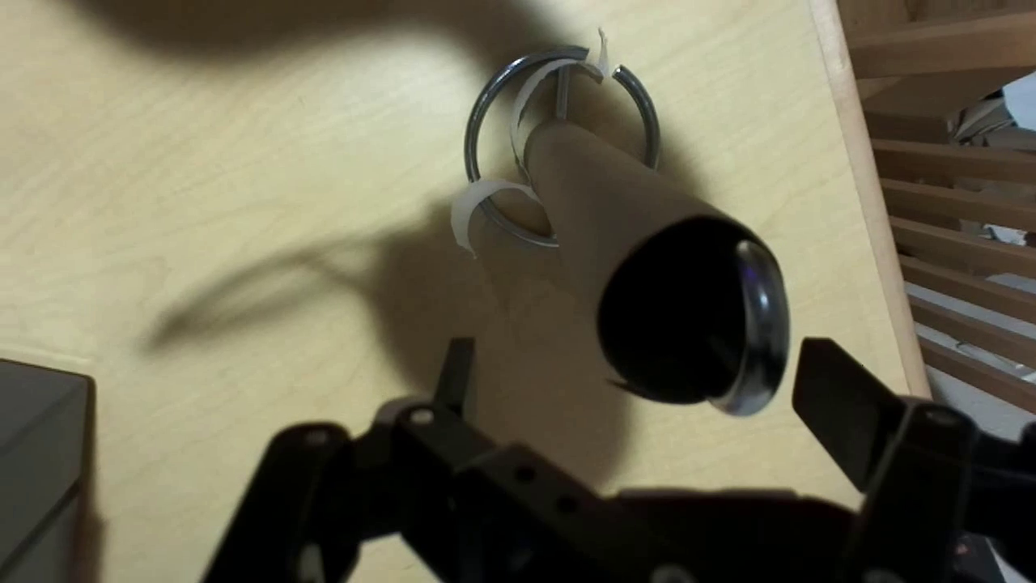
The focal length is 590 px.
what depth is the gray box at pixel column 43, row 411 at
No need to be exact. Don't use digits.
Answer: Thirty-nine centimetres
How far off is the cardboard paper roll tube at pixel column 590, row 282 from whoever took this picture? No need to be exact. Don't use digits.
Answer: Fifteen centimetres
